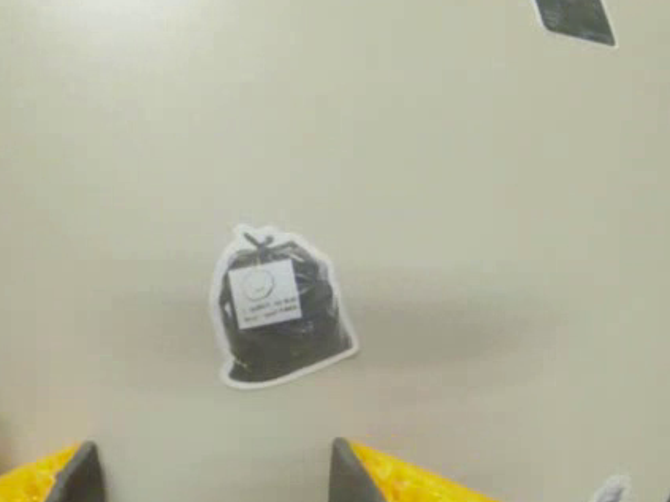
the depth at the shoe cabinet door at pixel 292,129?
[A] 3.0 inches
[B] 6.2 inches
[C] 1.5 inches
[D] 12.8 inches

B

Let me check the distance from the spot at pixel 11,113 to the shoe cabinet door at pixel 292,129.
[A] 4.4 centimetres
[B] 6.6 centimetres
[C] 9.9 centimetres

C

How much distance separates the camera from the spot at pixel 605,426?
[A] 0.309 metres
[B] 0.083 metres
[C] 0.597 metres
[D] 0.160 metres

D

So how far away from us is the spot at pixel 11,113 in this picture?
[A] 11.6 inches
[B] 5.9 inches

B

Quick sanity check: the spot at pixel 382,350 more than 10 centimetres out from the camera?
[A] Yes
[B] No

A

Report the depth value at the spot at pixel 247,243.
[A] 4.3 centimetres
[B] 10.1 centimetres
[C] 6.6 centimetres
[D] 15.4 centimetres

D

